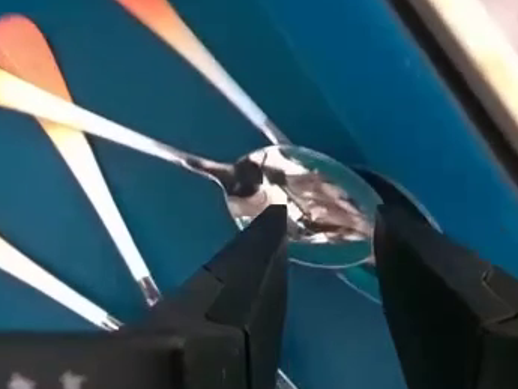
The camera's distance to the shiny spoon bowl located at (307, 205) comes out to 149 millimetres.
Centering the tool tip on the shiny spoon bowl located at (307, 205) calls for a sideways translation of 7 millimetres left.
